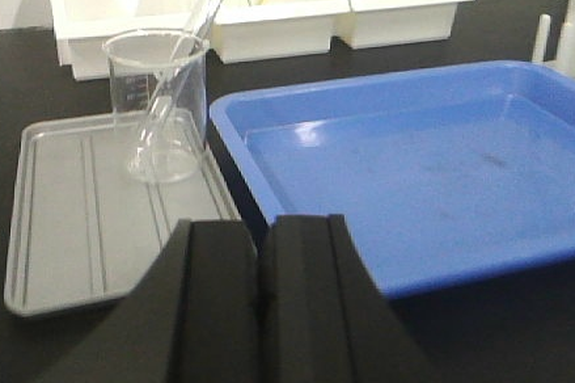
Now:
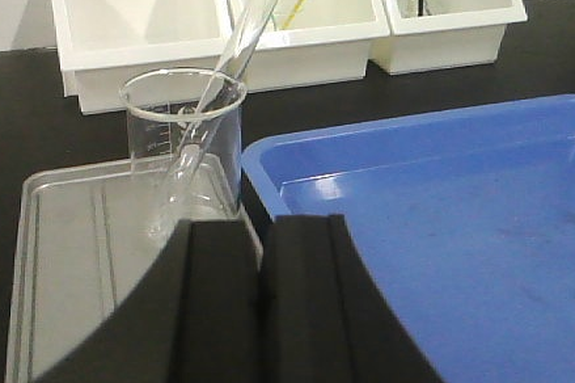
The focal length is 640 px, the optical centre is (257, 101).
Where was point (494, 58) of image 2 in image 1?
[447, 35]
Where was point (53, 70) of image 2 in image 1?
[50, 44]
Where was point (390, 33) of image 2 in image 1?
[350, 10]
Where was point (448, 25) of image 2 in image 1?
[403, 3]
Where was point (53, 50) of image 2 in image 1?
[50, 28]
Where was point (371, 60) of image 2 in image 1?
[335, 36]
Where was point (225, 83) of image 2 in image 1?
[194, 43]
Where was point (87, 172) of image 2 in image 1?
[78, 124]
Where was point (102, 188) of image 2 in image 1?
[90, 135]
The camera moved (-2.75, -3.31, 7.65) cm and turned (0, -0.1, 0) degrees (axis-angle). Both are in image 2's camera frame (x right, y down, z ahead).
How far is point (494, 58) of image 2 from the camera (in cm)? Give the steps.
In image 1: (447, 35)
Lens distortion: small
Corrected for the turn = (447, 35) rotated by (0, 0.1, 0) degrees = (448, 35)
Parallax in x = 448 - 494 = -46 px
Pixels from centre = 448 - 257 = 191 px
Depth = (focal length × move right - pixels from centre × move ahead) / parallax = (640 × (-2.75) - 191 × 7.65) / (-46) = (-1760 - 1461.15) / (-46) = -3221.15 / (-46) = 70.0 cm
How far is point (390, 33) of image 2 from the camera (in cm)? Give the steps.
In image 1: (350, 10)
Lens distortion: small
Corrected for the turn = (350, 10) rotated by (0, 0.1, 0) degrees = (351, 10)
Parallax in x = 351 - 390 = -39 px
Pixels from centre = 351 - 257 = 94 px
Depth = (focal length × move right - pixels from centre × move ahead) / parallax = (640 × (-2.75) - 94 × 7.65) / (-39) = (-1760 - 719.1) / (-39) = -2479.1 / (-39) = 63.6 cm
